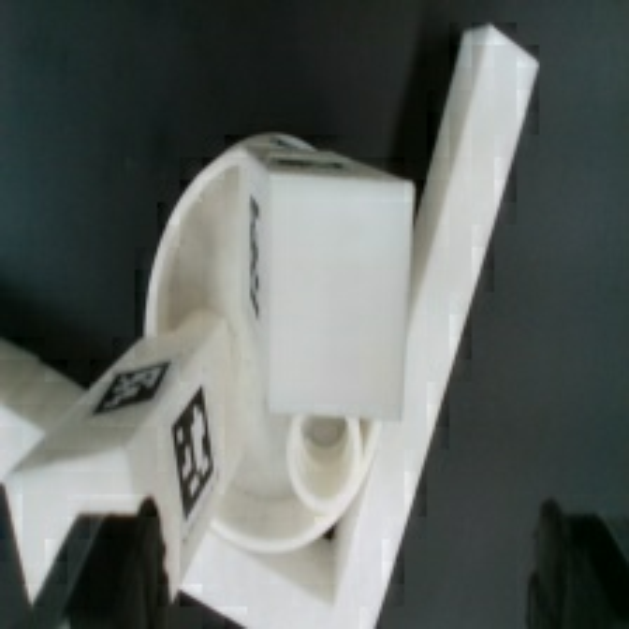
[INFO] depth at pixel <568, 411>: 8.8 inches
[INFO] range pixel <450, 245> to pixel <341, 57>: 2.6 inches
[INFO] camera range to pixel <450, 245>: 7.0 inches
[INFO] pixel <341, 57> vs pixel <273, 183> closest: pixel <273, 183>
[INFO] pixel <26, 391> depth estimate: 7.7 inches
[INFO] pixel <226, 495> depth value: 8.1 inches
